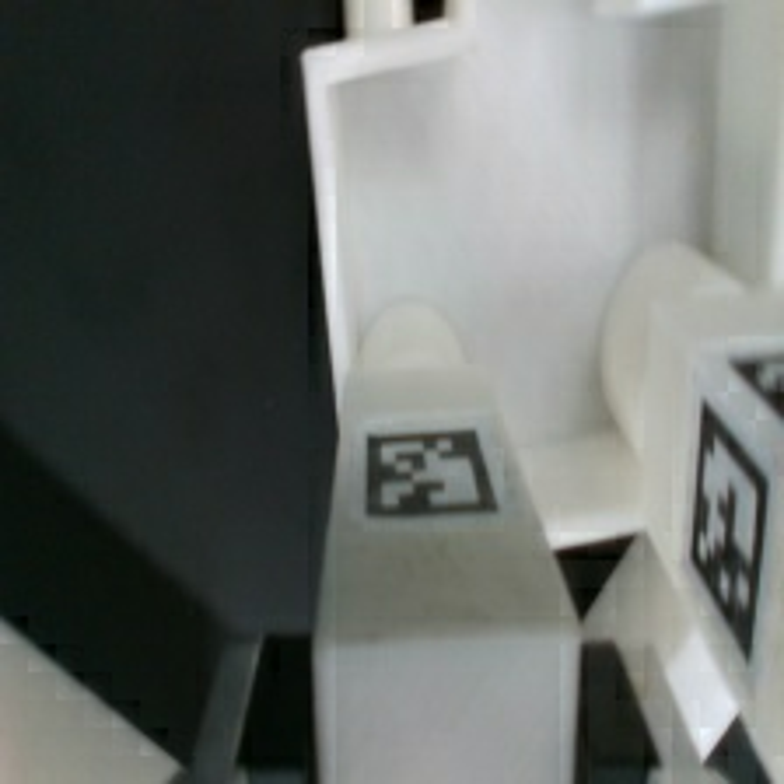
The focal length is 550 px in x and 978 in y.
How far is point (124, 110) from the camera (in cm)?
13.9
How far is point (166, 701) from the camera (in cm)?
17.2
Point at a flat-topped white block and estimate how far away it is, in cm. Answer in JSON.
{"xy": [446, 638], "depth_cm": 6.3}
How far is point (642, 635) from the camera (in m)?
0.155
